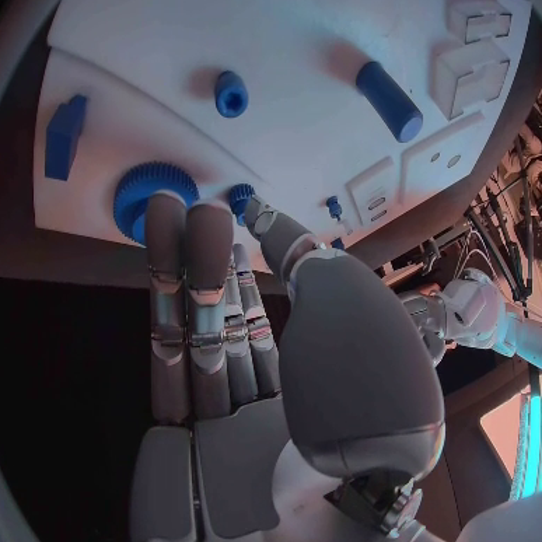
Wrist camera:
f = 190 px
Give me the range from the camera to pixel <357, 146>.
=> 13.3 centimetres
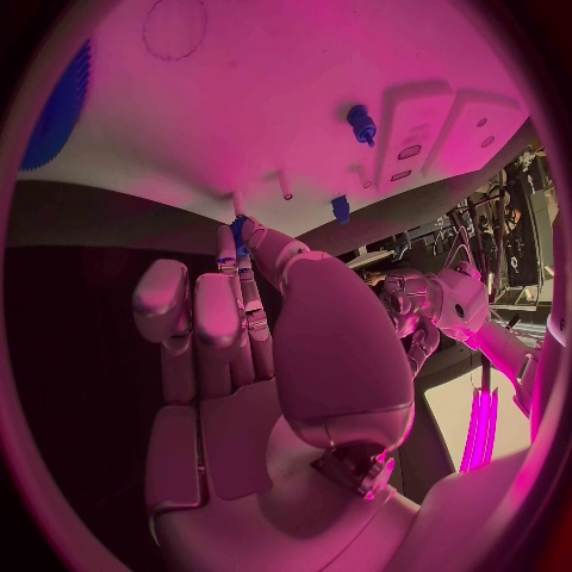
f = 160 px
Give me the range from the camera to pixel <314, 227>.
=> 25.2 centimetres
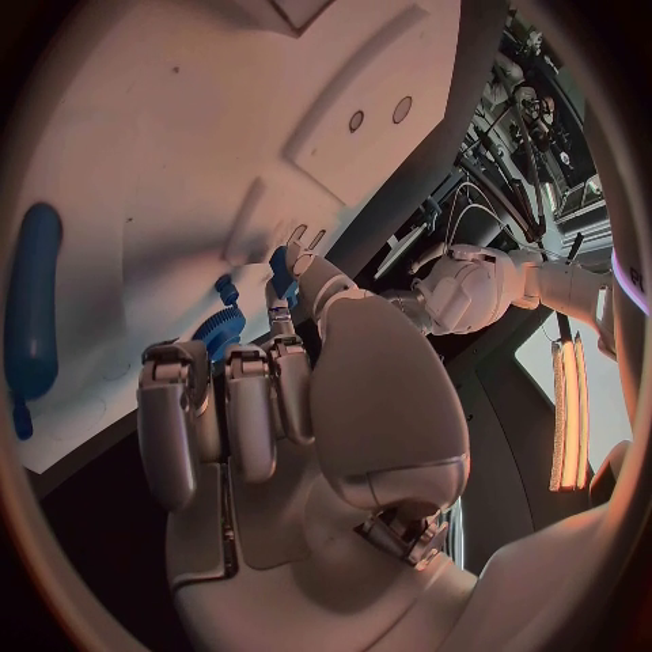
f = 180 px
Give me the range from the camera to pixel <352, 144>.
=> 10.0 centimetres
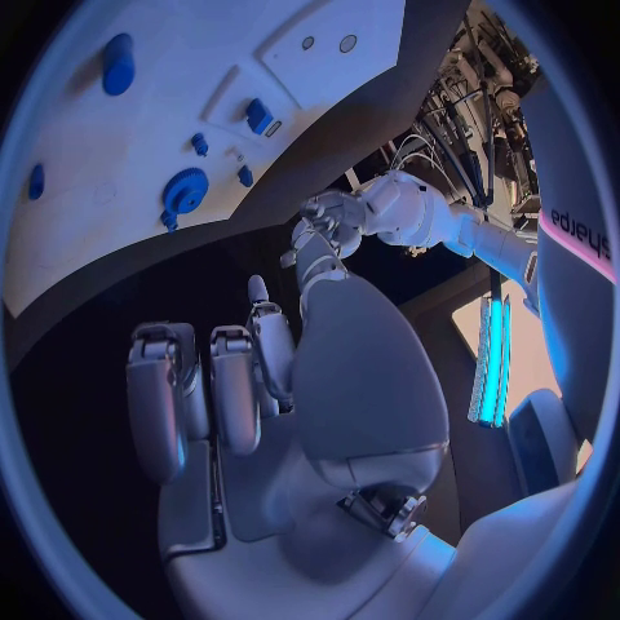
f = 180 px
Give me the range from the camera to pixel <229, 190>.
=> 25.0 centimetres
